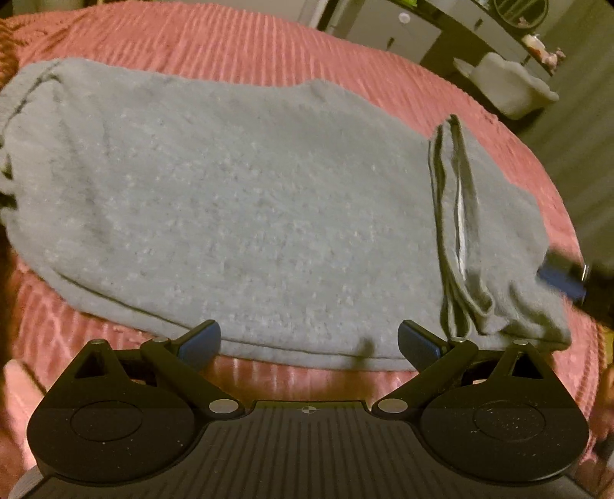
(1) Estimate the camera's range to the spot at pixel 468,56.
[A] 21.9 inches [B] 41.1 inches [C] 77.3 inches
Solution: B
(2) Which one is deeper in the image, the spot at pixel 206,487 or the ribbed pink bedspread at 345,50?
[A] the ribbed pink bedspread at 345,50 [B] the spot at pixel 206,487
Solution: A
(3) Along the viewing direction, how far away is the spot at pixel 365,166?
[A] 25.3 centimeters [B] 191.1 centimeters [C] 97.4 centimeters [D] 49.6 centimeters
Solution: A
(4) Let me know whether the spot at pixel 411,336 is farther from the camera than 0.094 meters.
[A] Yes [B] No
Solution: A
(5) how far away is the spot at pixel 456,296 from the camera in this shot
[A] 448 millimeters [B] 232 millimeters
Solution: B
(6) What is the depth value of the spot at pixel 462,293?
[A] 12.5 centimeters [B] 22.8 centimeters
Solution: B
